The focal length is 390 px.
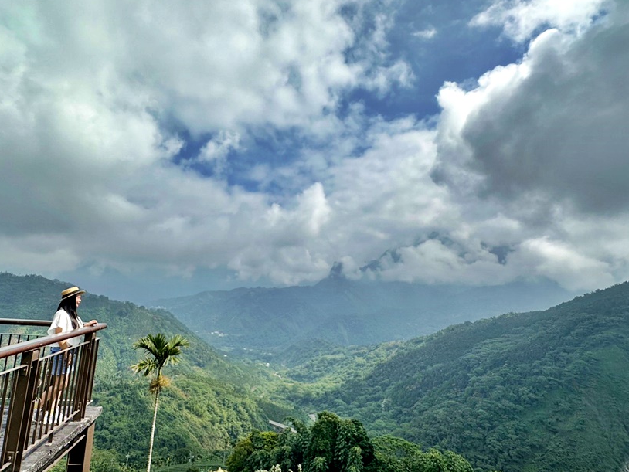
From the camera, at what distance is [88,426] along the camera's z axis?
4402 millimetres

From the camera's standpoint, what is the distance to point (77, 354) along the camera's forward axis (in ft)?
13.2

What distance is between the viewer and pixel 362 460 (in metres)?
41.4

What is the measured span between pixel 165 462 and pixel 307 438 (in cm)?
3846

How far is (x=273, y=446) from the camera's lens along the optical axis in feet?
152

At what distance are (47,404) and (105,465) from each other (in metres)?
71.9

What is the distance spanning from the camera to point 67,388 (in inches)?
154

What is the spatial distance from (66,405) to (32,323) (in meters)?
2.45

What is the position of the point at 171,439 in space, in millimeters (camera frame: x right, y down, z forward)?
(-29461, 41778, 77467)

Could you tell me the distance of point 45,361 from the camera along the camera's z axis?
3.27 meters

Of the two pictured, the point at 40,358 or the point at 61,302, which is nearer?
the point at 40,358

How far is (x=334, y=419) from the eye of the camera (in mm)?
44577

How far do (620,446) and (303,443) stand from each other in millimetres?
70429

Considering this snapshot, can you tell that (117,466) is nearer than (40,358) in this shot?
No

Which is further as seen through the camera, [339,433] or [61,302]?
[339,433]

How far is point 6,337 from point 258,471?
1372 centimetres

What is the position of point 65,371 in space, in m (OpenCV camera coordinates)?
(-2.60, 1.41, 3.86)

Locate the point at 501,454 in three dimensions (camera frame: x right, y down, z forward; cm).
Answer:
(3481, 4119, 7525)

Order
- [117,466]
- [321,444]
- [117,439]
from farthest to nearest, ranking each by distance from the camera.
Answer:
[117,439] > [117,466] > [321,444]

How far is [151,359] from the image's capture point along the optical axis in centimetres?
1863

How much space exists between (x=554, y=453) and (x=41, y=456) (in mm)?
91278

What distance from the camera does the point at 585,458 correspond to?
71886mm

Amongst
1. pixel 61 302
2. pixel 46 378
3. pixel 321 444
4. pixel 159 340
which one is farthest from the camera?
pixel 321 444
